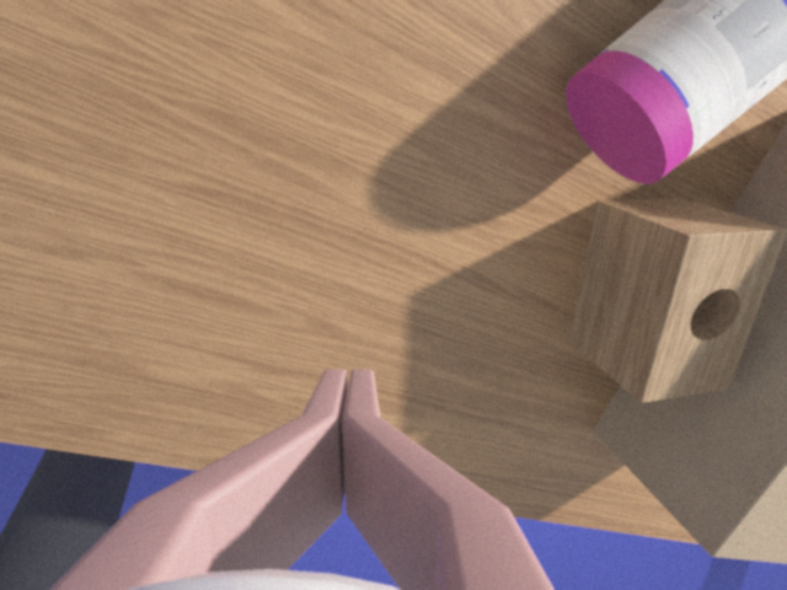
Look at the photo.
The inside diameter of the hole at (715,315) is 3.0 cm.
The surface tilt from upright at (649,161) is 0°.
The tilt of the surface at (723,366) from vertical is 90°.
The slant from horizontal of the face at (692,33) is 48°.
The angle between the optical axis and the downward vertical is 28°.
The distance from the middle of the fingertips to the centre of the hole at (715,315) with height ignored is 21.4 cm.
